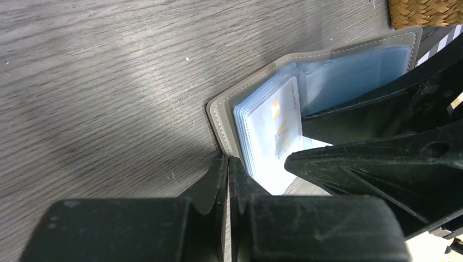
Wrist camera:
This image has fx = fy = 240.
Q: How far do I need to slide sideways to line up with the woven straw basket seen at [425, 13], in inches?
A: 7.5 in to the right or so.
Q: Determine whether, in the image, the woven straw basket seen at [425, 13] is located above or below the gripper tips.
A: The woven straw basket seen at [425, 13] appears above the gripper tips in the image.
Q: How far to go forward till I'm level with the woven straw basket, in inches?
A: 5.9 in along the approach axis.
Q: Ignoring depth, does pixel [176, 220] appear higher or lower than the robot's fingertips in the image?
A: Pixel [176, 220] is lower in the image.
